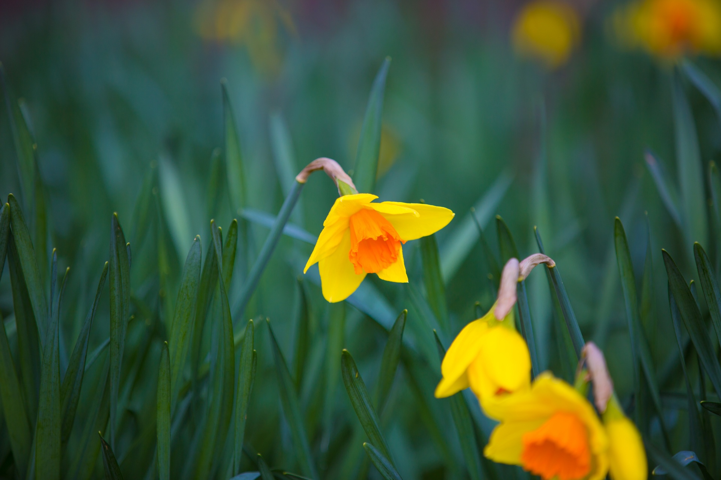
In this image, the depth of the second daffodil bloom at (492, 346) is roughly 8.3 inches.
In the real scene, the second daffodil bloom at (492, 346) and the narrow green leaf at (118, 310) are separated by 7.1 inches, point to point.
Of the green leaf blade at (79, 365) and the spot at pixel (469, 368), the one nearer the lens is the spot at pixel (469, 368).
In this photo, of the spot at pixel (434, 216) and the spot at pixel (328, 369), the one closer to the camera is the spot at pixel (434, 216).
distance from the spot at pixel (434, 216) to the green leaf blade at (79, 365) is roughly 7.7 inches
In the real scene, the spot at pixel (328, 369) and the spot at pixel (246, 245) are separated by 3.9 inches, point to point.
In the comparison between the spot at pixel (246, 245) and the narrow green leaf at (118, 310), the closer to the camera is the narrow green leaf at (118, 310).
